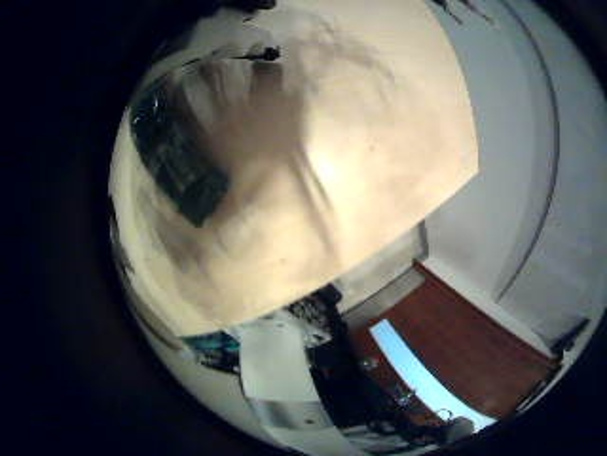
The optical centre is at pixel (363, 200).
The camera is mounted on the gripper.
A string stretched from point 306,304 to point 298,316 would measure 5.8 cm.
Point 257,303 is at a depth of 8.3 cm.
Judging by eye, point 321,170 is 8.3 cm from the camera.
Along the optical axis, point 410,299 lies beyond point 331,86 by 102.9 cm.
Between point 306,304 and point 420,314, the object deeper in the scene is point 420,314.
